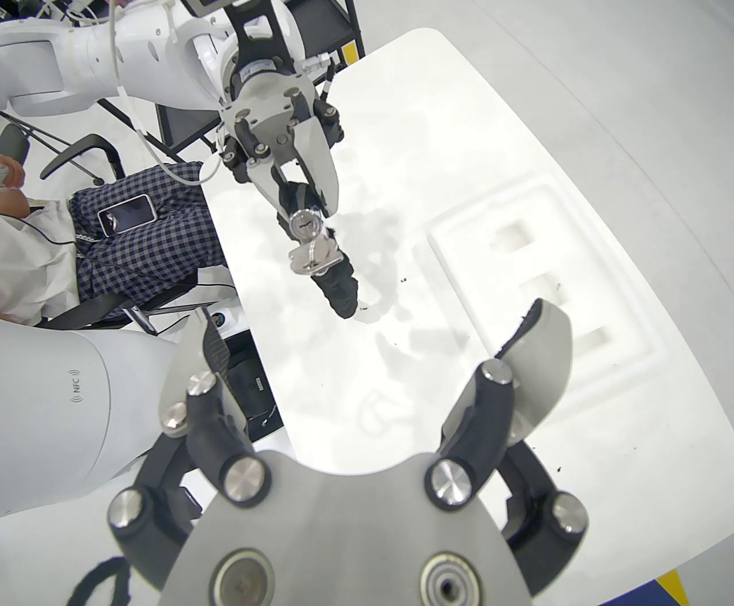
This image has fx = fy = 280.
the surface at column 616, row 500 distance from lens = 33.0 centimeters
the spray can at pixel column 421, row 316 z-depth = Can't see any spray can
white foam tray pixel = column 459, row 252
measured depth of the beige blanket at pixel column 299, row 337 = Not visible
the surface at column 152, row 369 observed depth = 39.2 centimeters
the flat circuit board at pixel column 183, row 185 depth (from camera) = Not in frame
